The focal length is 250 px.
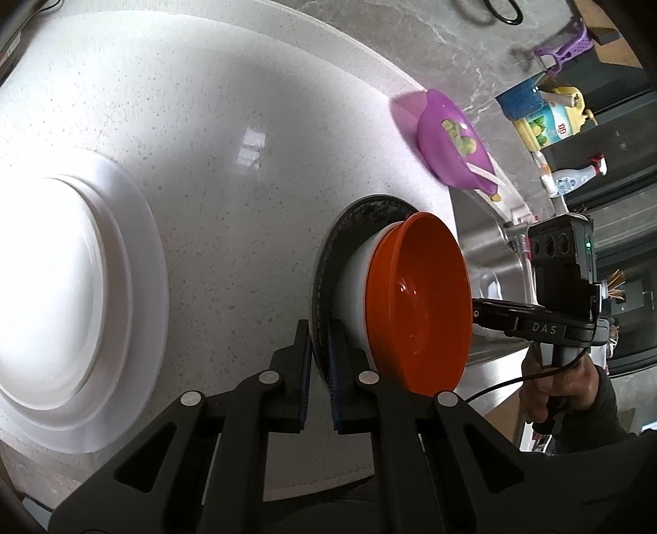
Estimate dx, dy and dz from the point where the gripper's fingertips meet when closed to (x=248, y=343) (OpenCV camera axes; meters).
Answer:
(-0.055, 0.017, 0.034)

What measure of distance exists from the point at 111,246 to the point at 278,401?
14.4cm

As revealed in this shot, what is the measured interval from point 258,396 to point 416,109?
58.9 cm

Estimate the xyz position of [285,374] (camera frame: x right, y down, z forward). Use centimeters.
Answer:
(-1.5, 3.7, 8.3)

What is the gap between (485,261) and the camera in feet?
3.172

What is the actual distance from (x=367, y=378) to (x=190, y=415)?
0.188 feet

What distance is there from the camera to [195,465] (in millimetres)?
45

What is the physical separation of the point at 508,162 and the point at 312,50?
68.3cm

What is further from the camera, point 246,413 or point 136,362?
point 136,362

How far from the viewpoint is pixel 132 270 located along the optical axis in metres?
0.125

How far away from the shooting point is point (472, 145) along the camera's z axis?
46.1cm

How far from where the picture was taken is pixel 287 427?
6.5cm

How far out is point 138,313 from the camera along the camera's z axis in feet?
0.405

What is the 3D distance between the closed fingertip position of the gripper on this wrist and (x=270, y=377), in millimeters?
57

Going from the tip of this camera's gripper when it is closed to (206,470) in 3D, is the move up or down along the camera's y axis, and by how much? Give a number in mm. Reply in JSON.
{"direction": "down", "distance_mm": 24}

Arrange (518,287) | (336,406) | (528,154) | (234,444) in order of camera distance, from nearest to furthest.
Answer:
(234,444) → (336,406) → (528,154) → (518,287)

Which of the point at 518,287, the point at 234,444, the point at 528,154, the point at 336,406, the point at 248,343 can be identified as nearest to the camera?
the point at 234,444

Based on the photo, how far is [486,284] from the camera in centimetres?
96.7

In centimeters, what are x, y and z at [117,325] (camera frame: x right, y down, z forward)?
(-13.0, 3.5, 11.3)

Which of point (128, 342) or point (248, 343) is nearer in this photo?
point (128, 342)

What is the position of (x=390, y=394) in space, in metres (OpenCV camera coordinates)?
(0.019, 0.038, 0.069)

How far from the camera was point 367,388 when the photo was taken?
0.241 ft

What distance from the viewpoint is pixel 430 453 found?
58 mm

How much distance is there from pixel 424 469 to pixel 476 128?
0.736 metres

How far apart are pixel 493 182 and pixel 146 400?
0.634 metres

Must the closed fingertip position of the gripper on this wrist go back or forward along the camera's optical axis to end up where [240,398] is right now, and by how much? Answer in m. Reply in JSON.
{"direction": "back", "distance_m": 0.065}
